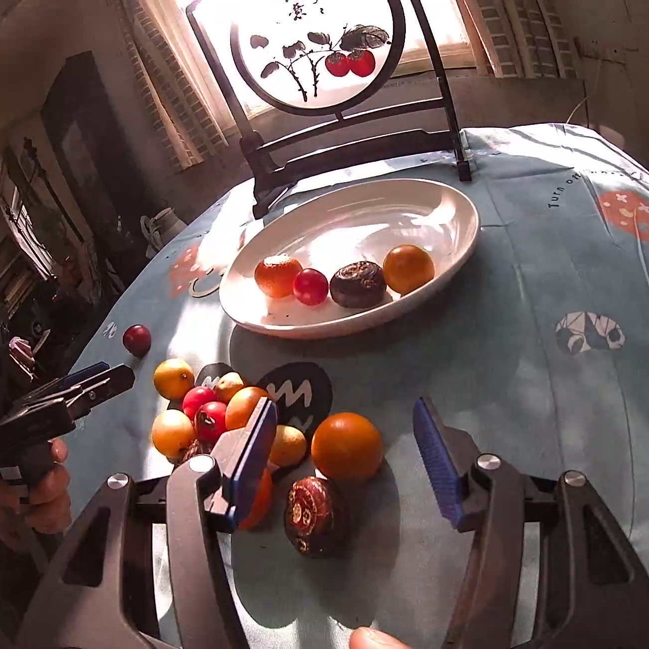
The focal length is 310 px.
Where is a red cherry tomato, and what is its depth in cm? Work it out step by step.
Pixel: (310, 285)
Edges: (297, 274), (324, 300)
Size in the image = √((324 − 297)² + (300 − 274)²) = 37 px
Real size ≈ 3.1 cm
Distance from the camera = focal length × real size / size in the image = 310 × 3.1 / 37 = 26.0 cm
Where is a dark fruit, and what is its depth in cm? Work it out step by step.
Pixel: (356, 283)
Edges: (329, 285), (386, 285)
Size in the image = 386 − 329 = 57 px
Real size ≈ 4.3 cm
Distance from the camera = focal length × real size / size in the image = 310 × 4.3 / 57 = 23.4 cm
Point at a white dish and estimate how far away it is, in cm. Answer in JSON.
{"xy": [451, 199], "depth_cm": 29.0}
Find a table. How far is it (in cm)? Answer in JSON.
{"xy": [525, 349], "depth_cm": 17.1}
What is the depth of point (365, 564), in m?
0.121
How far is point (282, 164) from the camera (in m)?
1.094
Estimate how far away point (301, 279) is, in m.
0.248
